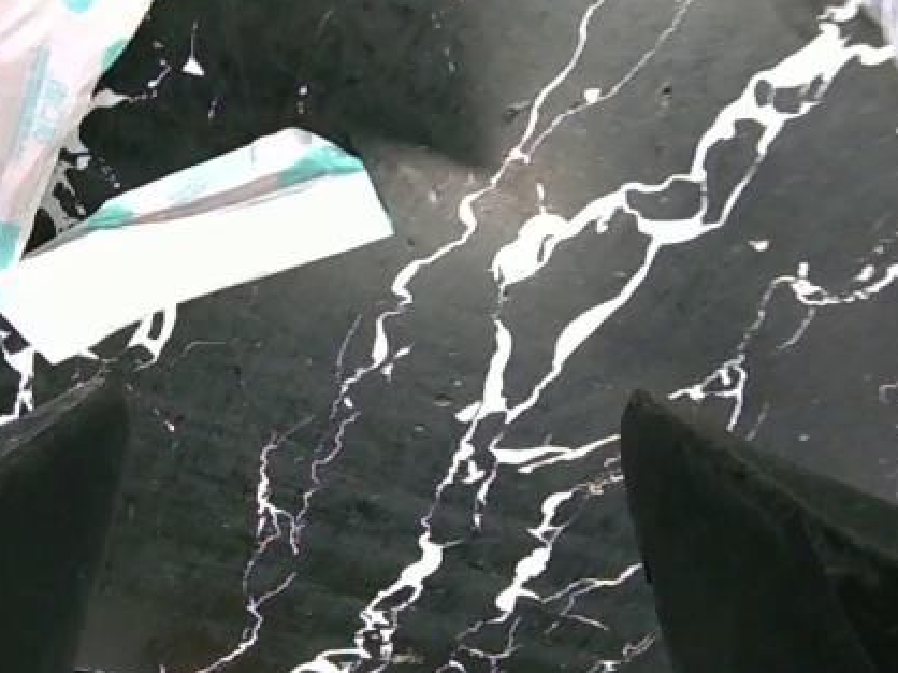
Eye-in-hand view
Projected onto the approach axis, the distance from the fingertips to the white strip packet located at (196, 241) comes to 4.1 cm.
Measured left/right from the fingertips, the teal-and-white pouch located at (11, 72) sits 6.6 cm to the left.
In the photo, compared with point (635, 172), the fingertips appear lower.
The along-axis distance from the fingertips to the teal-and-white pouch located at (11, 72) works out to 4.6 cm.
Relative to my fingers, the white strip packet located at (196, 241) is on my left.
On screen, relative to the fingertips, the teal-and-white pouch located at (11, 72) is higher.
